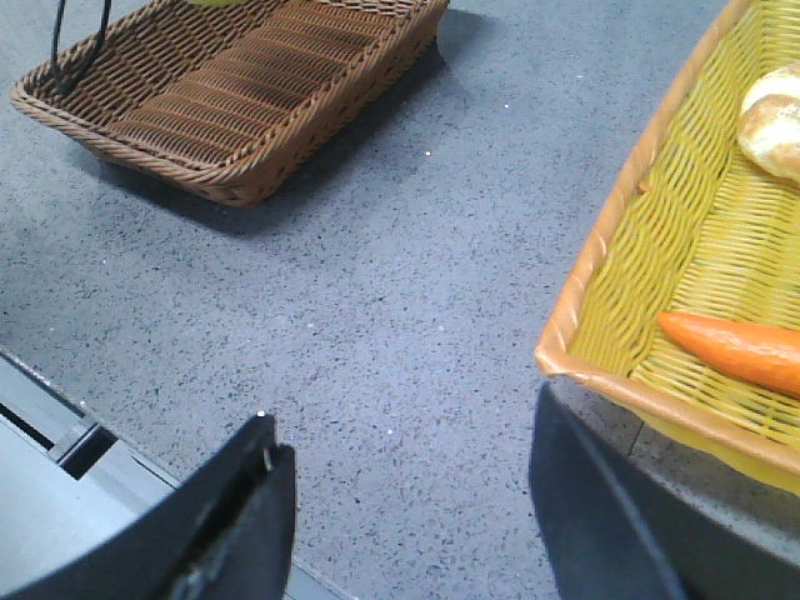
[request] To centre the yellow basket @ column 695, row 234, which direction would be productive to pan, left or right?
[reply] right
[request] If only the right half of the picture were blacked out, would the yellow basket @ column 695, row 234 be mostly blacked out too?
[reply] yes
